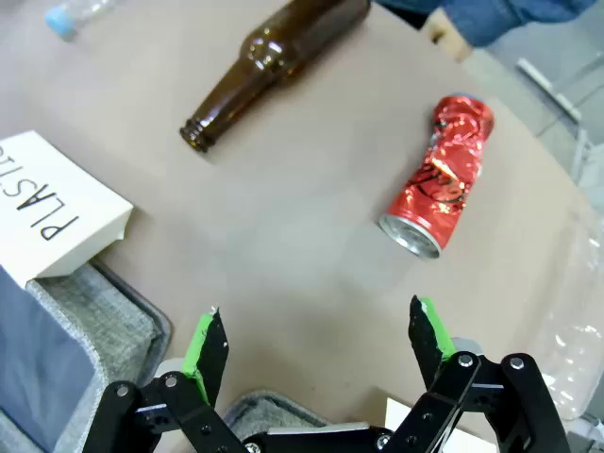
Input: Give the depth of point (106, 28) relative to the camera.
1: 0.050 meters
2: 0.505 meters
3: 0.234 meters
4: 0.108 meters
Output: 3
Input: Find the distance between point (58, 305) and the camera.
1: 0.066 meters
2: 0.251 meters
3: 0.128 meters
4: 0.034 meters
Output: 3
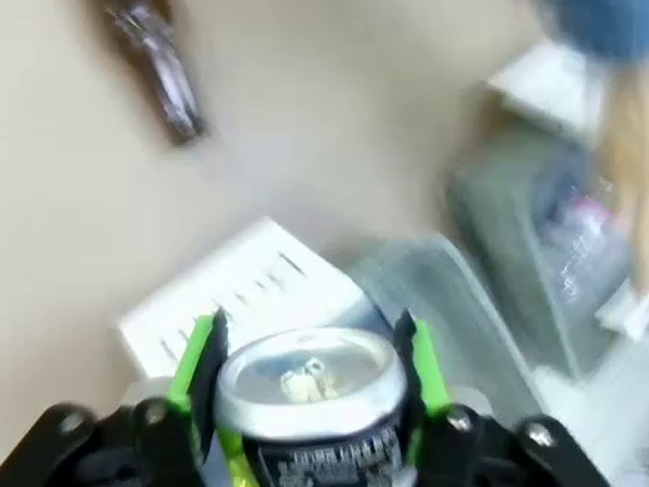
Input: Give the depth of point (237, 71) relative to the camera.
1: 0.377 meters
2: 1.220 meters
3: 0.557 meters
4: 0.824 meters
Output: 1
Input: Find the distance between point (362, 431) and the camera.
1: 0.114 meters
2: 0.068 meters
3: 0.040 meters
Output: 1
